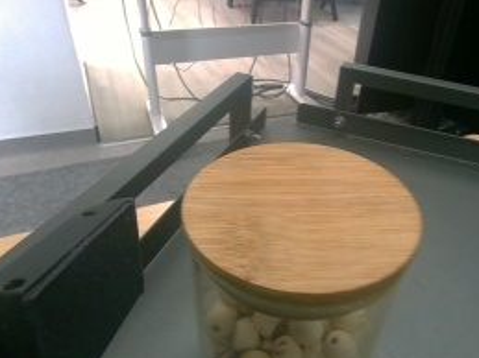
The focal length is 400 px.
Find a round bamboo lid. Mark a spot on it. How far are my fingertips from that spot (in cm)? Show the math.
Where the fingertips would meet: at (322, 217), depth ≈ 11.4 cm
Round bamboo lid: at (304, 216), depth ≈ 9.7 cm
Forward = object depth - fingertip depth = 9.7 - 11.4 = -1.7 cm
Right of the fingertips ≈ -0.6 cm
Down from the fingertips ≈ -0.1 cm
Total distance = sqrt(forward^2 + right^2 + down^2) = sqrt((-1.7)^2 + (-0.6)^2 + (-0.1)^2) = 1.8 cm
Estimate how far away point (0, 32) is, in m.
1.43
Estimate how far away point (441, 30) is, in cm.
119.0
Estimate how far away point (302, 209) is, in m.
0.10
